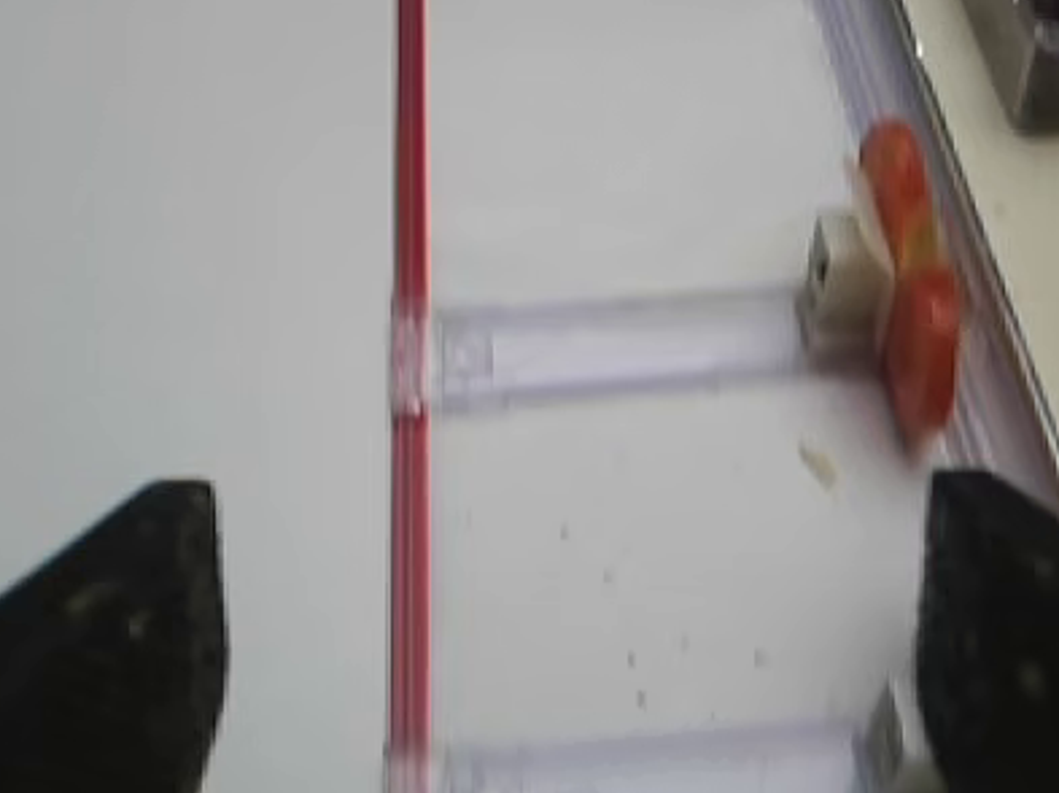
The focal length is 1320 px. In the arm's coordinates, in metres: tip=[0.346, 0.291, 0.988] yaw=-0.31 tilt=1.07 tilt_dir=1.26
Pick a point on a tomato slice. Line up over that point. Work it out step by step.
Tomato slice: pixel (922, 338)
Going straight down, the gripper lands: below the picture
Gap right in the picture ≈ 0.098 m
Gap up in the picture ≈ 0.156 m
Picture right, in the arm's axes = (cos(yaw), sin(yaw)) = (cos(-0.31), sin(-0.31)) = (0.952, -0.305)
Picture up, in the arm's axes = (-sin(yaw), cos(yaw)) = (0.305, 0.952)
Move = gap right · picture right + gap up · picture up = 0.098 · (0.952, -0.305) + 0.156 · (0.305, 0.952) = (0.141, 0.119) m
Target = tip + move = (0.346, 0.291) + (0.141, 0.119) = (0.487, 0.410) m
Distance to move = √(0.141² + 0.119²) = 0.185 m
Already lined up (within 0.02 m)? 0.185 ≥ 0.02, so no
